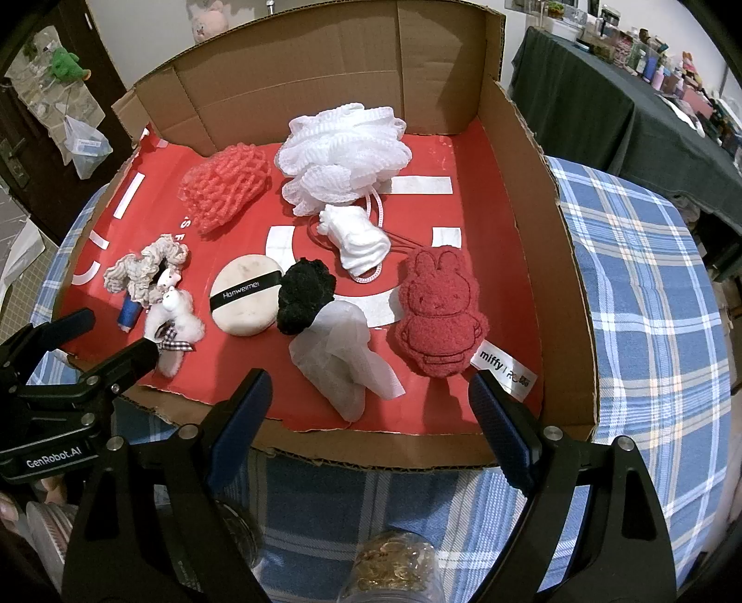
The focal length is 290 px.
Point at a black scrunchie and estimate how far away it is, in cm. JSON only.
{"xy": [303, 297], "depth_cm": 14.5}
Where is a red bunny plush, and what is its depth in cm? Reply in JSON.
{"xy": [436, 311], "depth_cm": 13.3}
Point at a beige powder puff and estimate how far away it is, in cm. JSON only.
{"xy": [243, 297], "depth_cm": 16.6}
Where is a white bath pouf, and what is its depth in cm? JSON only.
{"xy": [343, 149], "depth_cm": 15.4}
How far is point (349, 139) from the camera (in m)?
0.153
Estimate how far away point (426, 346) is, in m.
0.131
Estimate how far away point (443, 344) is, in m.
0.128
